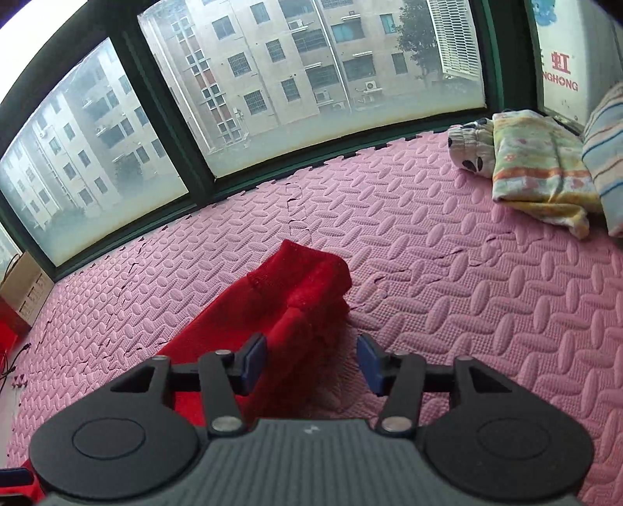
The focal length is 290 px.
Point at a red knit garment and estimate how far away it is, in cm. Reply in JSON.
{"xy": [295, 304], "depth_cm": 17.2}
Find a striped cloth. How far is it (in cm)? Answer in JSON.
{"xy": [541, 178], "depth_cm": 21.2}
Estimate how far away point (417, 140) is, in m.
0.418
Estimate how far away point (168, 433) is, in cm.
4.9
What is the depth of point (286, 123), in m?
0.468
